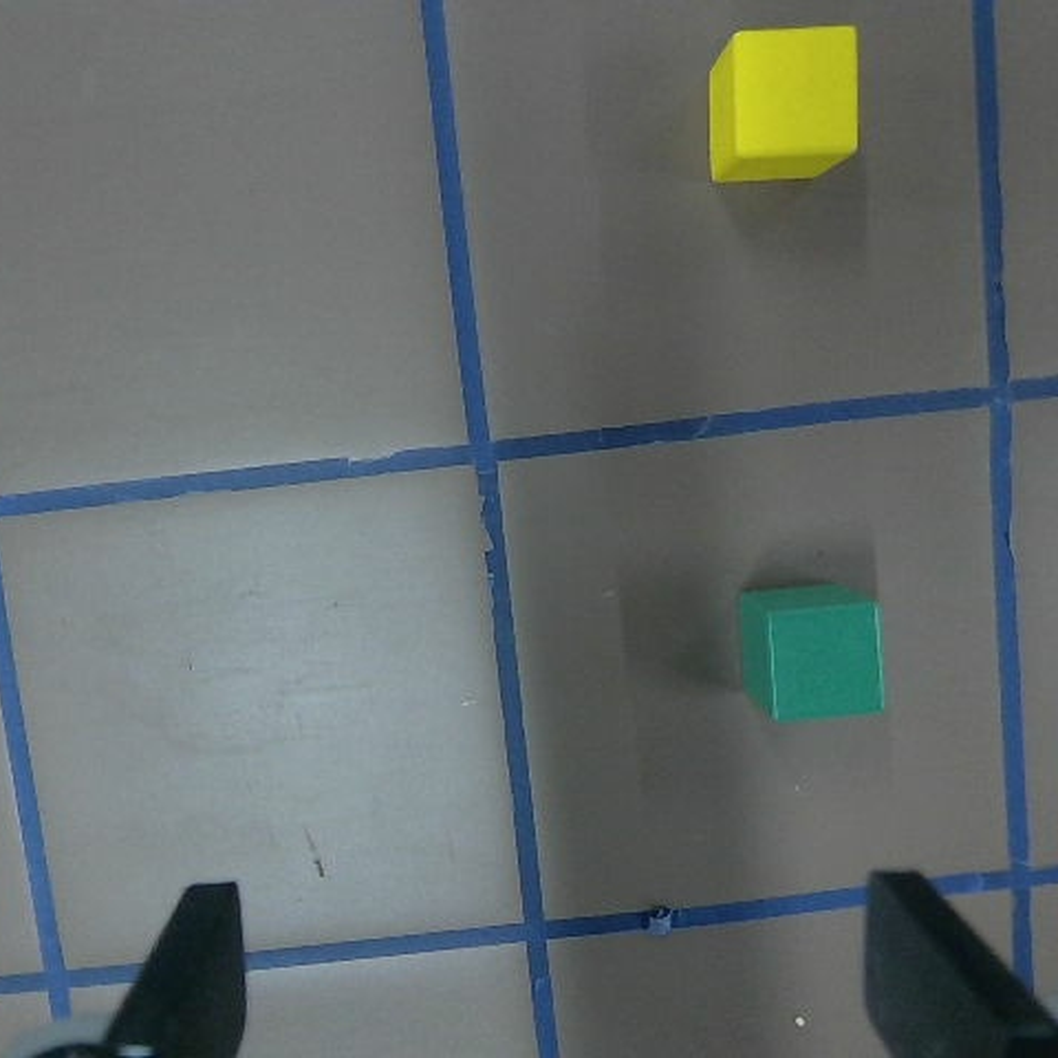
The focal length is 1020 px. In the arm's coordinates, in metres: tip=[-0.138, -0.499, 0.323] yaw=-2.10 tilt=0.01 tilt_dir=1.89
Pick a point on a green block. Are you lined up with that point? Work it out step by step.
Green block: pixel (810, 640)
Going straight down, the gripper lands at: (498, 574)
Gap right in the image ≈ 0.133 m
Gap up in the image ≈ -0.022 m
Image right, in the arm's axes = (cos(yaw), sin(yaw)) = (cos(-2.10), sin(-2.10)) = (-0.505, -0.863)
Image up, in the arm's axes = (-sin(yaw), cos(yaw)) = (0.863, -0.505)
Move = gap right · image right + gap up · image up = 0.133 · (-0.505, -0.863) + (-0.022) · (0.863, -0.505) = (-0.086, -0.104) m
New position = tip + move = (-0.138, -0.499) + (-0.086, -0.104) = (-0.224, -0.603) m
Distance to move = √((-0.086)² + (-0.104)²) = 0.135 m
Lined up (within 0.02 m)? 0.135 ≥ 0.02, so no
